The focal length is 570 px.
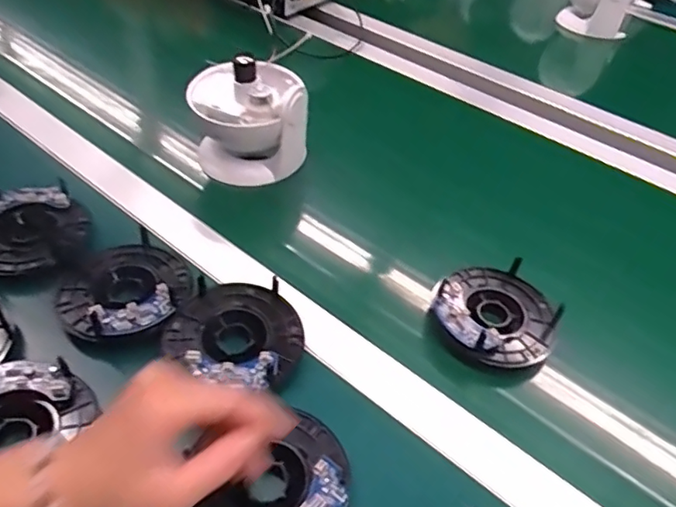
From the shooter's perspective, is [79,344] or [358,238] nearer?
[79,344]

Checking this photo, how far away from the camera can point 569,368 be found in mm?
968

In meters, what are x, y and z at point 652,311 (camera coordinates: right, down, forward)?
(0.494, 0.090, 0.899)

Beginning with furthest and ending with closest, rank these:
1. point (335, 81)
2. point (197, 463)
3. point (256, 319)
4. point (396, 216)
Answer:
point (396, 216), point (335, 81), point (256, 319), point (197, 463)

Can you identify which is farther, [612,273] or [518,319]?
[612,273]

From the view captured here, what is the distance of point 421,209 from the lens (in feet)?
3.385

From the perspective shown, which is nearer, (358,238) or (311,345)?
(311,345)

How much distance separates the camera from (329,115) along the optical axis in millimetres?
917

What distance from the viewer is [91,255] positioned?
48.7cm

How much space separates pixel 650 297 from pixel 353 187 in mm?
511

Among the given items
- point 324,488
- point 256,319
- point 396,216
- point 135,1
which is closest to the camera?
point 324,488

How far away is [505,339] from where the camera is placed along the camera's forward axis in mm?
461

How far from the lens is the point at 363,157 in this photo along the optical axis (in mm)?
982

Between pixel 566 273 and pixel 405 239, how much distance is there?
28.3 cm

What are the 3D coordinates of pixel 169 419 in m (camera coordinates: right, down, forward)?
(-0.080, 0.078, 0.269)

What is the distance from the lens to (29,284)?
1.529ft

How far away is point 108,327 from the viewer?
419 millimetres

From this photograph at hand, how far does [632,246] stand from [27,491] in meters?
0.906

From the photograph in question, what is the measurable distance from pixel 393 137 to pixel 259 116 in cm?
46.4

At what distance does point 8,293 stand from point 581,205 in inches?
33.15

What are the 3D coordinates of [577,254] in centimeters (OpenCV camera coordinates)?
(40.6, 0.2, 96.9)

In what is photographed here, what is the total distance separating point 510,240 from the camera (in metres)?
1.011

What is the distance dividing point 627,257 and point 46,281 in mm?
842
